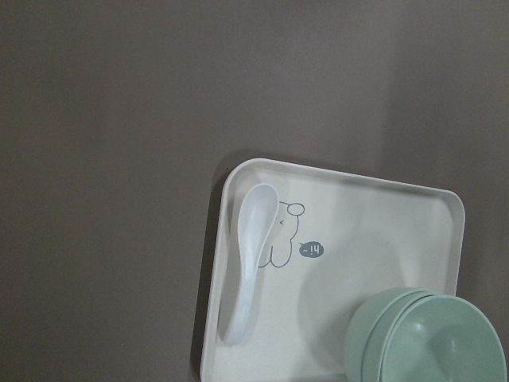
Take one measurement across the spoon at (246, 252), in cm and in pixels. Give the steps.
True span: about 14.3 cm
Opposite edges: (224, 341), (265, 183)
Apparent span = sqrt((265 - 224)^2 + (341 - 183)^2) = 163 px
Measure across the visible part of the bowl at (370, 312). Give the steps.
True span: about 9.1 cm
Opposite edges: (344, 366), (398, 288)
Apparent span = sqrt((398 - 344)^2 + (366 - 288)^2) = 95 px
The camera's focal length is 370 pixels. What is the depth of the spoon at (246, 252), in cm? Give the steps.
Depth = focal length * true span / apparent span = 370 * 14.3 / 163 = 32.5 cm
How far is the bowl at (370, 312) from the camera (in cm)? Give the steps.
Depth = focal length * true span / apparent span = 370 * 9.1 / 95 = 35.4 cm
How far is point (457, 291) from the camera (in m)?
0.462
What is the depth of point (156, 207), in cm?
30.4
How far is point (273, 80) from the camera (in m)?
0.342
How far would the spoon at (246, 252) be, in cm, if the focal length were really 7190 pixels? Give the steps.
Depth = focal length * true span / apparent span = 7190 * 14.3 / 163 = 630.8 cm
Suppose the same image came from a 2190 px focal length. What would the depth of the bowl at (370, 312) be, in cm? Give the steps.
Depth = focal length * true span / apparent span = 2190 * 9.1 / 95 = 209.8 cm
